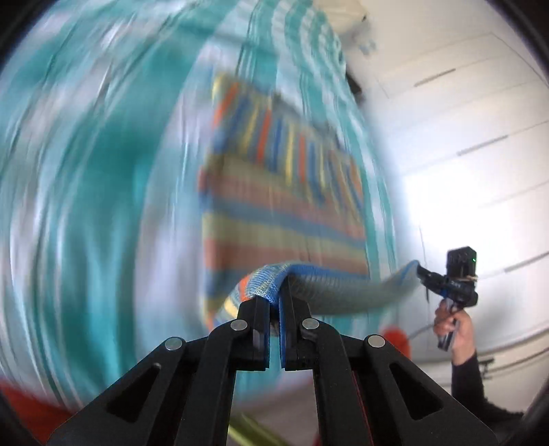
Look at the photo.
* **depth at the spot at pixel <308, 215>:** 32.3 centimeters
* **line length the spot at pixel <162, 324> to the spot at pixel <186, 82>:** 29.9 centimeters
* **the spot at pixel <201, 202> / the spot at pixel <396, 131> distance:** 165.2 centimeters
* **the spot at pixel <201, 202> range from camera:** 20.9 centimeters
